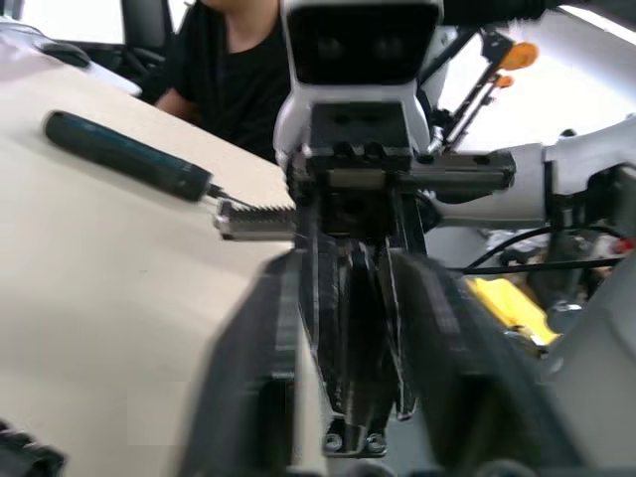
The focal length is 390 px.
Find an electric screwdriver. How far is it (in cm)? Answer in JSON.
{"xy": [130, 159], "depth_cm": 42.7}
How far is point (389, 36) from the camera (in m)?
0.12
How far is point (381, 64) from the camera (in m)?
0.14
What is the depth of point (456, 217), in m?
0.32
